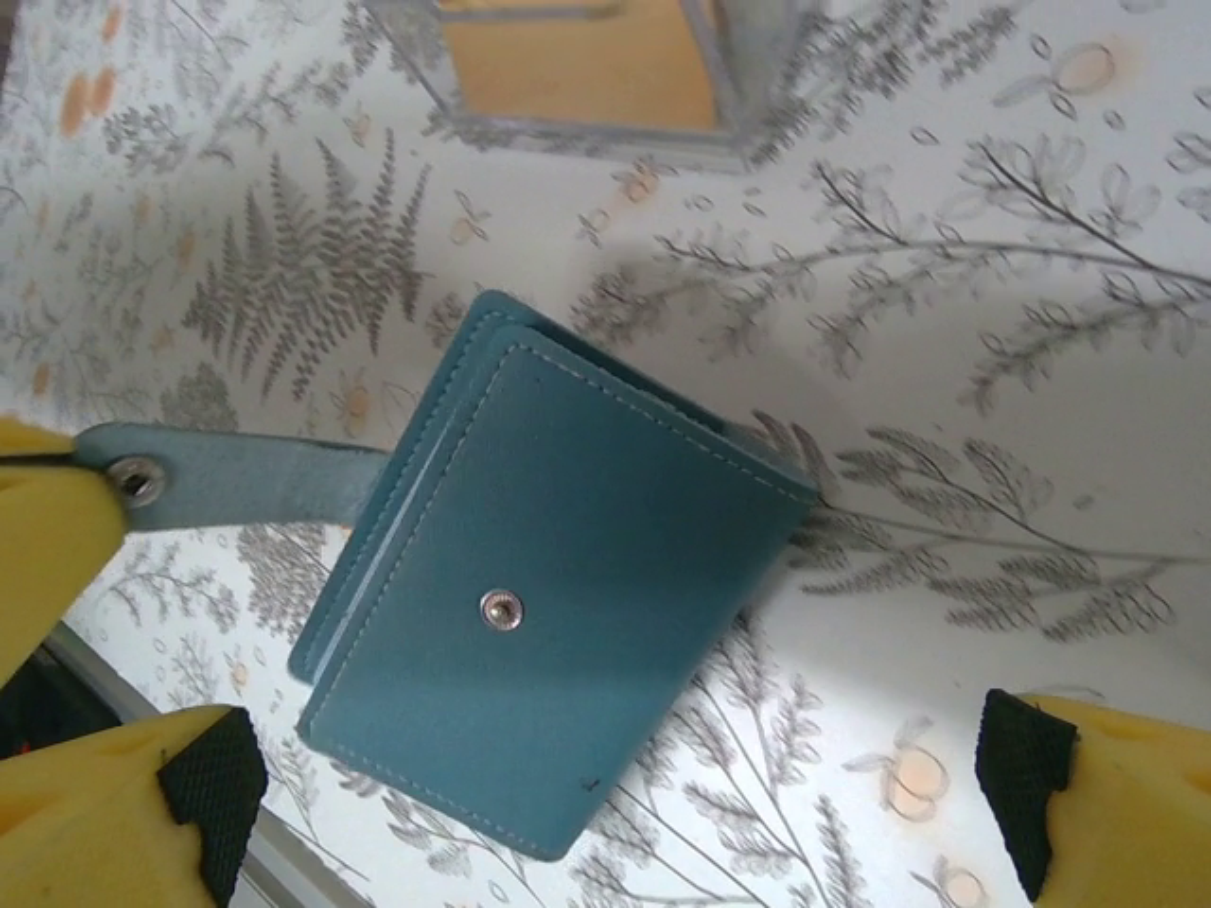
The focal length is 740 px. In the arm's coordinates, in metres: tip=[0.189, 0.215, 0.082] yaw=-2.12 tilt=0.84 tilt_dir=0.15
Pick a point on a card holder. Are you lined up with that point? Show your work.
Card holder: at (570, 528)
Spot straight below the gripper: (820, 673)
Error right in the picture ~ -0.032 m
Error up in the picture ~ 0.030 m
Picture right, in the arm's axes = (cos(yaw), sin(yaw)) = (cos(-2.12), sin(-2.12)) = (-0.522, -0.853)
Picture up, in the arm's axes = (-sin(yaw), cos(yaw)) = (0.853, -0.522)
Move = error right * picture right + error up * picture up = -0.032 * (-0.522, -0.853) + 0.030 * (0.853, -0.522) = (0.042, 0.012) m
Goal = tip + move = (0.189, 0.215) + (0.042, 0.012) = (0.231, 0.227) m
Distance to move = sqrt(0.042**2 + 0.012**2) = 0.044 m
Lined up (within 0.02 m)? 0.044 >= 0.02, so no
